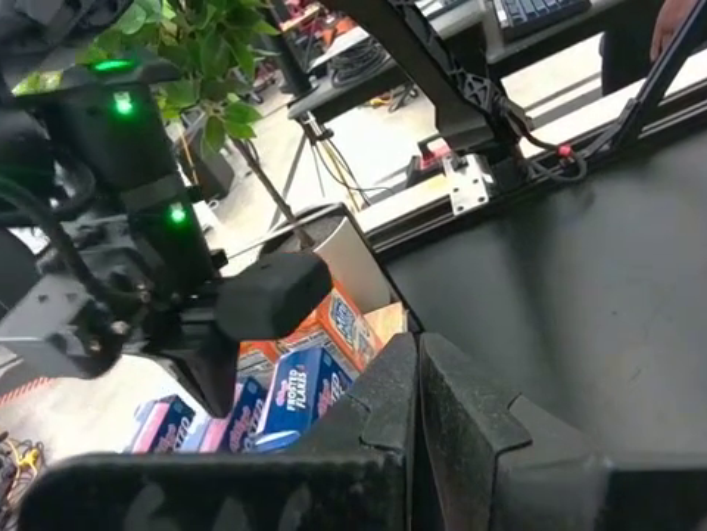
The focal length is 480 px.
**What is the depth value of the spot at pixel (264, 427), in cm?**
Maybe 28.8 centimetres.

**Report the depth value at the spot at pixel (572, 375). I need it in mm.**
396 millimetres.

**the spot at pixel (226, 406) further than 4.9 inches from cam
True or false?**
True.

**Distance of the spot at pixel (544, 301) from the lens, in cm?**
About 47.2 centimetres from the camera.

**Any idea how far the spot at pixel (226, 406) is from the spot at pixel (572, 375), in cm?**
That's roughly 28.2 centimetres.

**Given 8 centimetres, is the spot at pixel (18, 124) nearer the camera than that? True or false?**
False.

